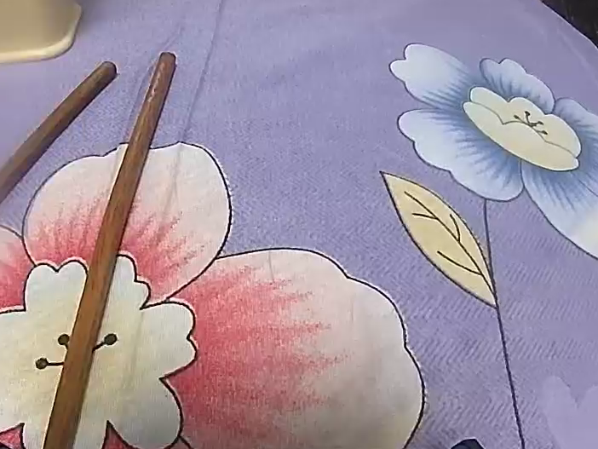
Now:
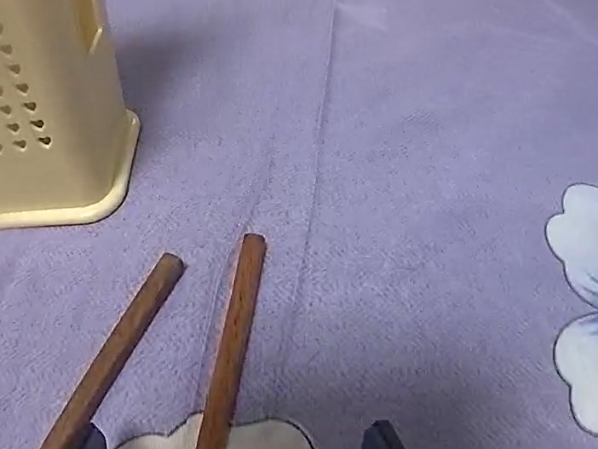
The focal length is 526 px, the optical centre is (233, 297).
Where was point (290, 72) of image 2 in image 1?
out of view
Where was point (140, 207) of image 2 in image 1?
[83, 49]
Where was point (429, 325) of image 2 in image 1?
[298, 102]
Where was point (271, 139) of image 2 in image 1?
[181, 17]
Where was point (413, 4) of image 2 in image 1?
out of view
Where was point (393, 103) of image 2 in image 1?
[275, 1]
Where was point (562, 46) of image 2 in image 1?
out of view
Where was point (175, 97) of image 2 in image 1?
out of view
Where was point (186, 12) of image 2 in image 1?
out of view
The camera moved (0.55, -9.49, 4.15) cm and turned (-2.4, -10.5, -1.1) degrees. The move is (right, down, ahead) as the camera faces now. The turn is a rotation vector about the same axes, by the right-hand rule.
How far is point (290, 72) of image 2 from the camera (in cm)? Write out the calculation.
In image 1: out of view, so can't triangulate
Depth by eye ≈ 22.2 cm
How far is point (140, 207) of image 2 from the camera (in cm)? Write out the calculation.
In image 1: (83, 49)
Lens distortion: too large to triangulate
Depth by eye ≈ 18.4 cm
